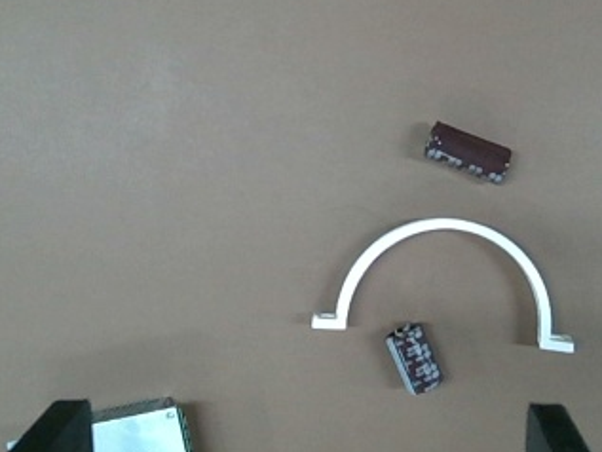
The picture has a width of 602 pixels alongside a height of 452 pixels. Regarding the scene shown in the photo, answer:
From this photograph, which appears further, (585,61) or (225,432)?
(225,432)

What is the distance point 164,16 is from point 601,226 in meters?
0.381

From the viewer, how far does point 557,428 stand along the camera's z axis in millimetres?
137

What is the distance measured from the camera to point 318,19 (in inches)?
22.36

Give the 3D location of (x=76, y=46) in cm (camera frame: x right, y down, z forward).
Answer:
(-17.6, -14.2, 58.4)

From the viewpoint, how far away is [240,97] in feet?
1.894

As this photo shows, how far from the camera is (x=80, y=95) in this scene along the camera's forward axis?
587mm

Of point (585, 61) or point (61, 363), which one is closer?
point (585, 61)

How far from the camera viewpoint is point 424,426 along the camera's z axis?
23.06 inches

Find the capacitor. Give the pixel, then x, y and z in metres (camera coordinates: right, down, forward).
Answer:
(468, 152), at (0.126, -0.055, 0.544)

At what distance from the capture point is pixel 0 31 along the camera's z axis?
0.588 meters

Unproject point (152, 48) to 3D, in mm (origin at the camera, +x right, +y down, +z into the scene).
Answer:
(-116, -140, 580)

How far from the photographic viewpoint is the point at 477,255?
0.572 metres

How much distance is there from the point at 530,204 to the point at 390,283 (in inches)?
4.98

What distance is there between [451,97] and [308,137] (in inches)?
4.56

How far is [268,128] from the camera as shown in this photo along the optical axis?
57.7cm

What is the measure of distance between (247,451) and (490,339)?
0.210 meters
